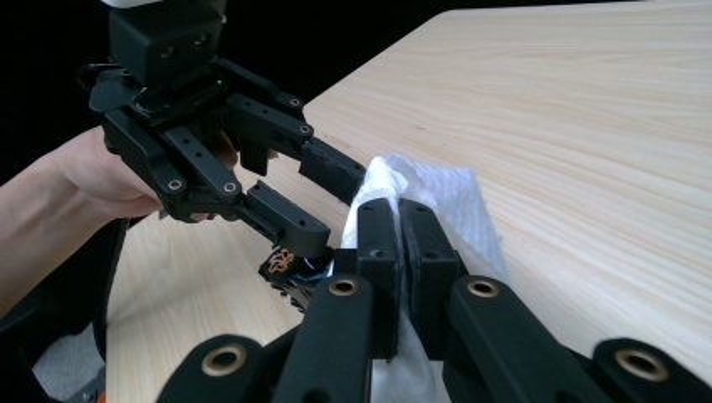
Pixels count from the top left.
> What depth would a depth sensor at the camera report for the point at (x=153, y=274)?
[A] 36.3 cm [B] 19.8 cm [C] 10.8 cm
[A] 36.3 cm
> Is the point at (x=202, y=83) or the point at (x=99, y=217) the nearer one?
[A] the point at (x=202, y=83) [B] the point at (x=99, y=217)
[A] the point at (x=202, y=83)
> In the actual world, the point at (x=640, y=47) is how far from the point at (x=153, y=274)?
[A] 49.7 cm [B] 71.7 cm [C] 103.3 cm [D] 148.9 cm
[A] 49.7 cm
> depth of the point at (x=476, y=140)
[A] 31.2 cm [B] 12.4 cm [C] 7.8 cm [D] 19.6 cm
[A] 31.2 cm
> If I'm looking through this camera, how far away is the point at (x=418, y=370)?
[A] 1.9 cm [B] 7.8 cm [C] 3.8 cm [D] 15.8 cm
[B] 7.8 cm
> What's farther from the viewpoint: the point at (x=640, y=47) or the point at (x=664, y=319)?
[A] the point at (x=664, y=319) [B] the point at (x=640, y=47)
[B] the point at (x=640, y=47)
> how far is the point at (x=476, y=140) from the point at (x=418, y=370) in real life
[A] 26.6 cm [B] 38.6 cm
[A] 26.6 cm
